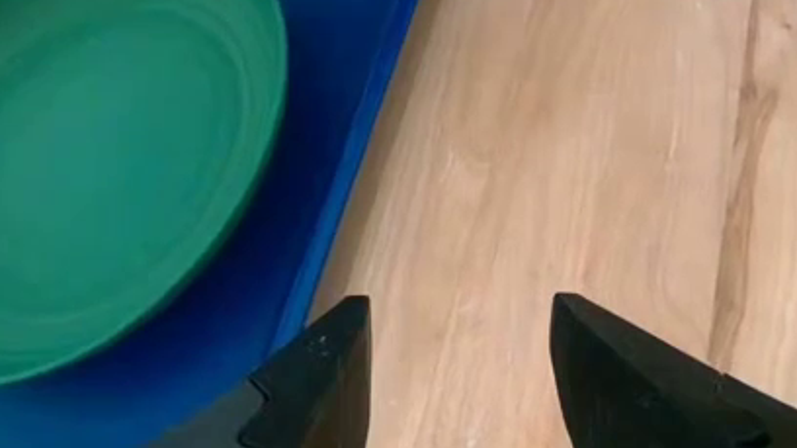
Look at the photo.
**Question:** How far the fingers are from the plate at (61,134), in centimetres?
**Answer:** 30.9 centimeters.

